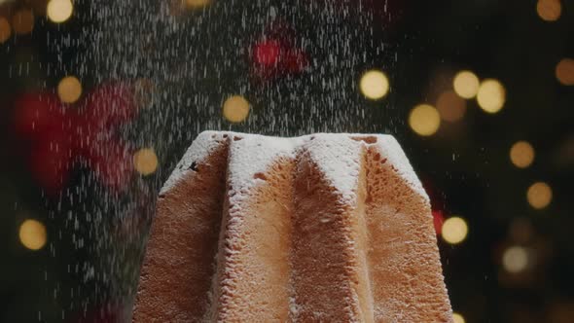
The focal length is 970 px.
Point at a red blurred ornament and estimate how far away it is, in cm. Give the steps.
Position in the image: (77, 135)
Edges: (20, 137), (134, 116)
Size in the image = sqrt((134 - 20)**2 + (137 - 116)**2) = 116 px
Real size ~ 15.0 cm
Distance from the camera = focal length * real size / size in the image = 970 * 15.0 / 116 = 125.4 cm
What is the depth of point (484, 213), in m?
1.250
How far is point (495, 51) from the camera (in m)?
1.243
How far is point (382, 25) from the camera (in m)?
1.263
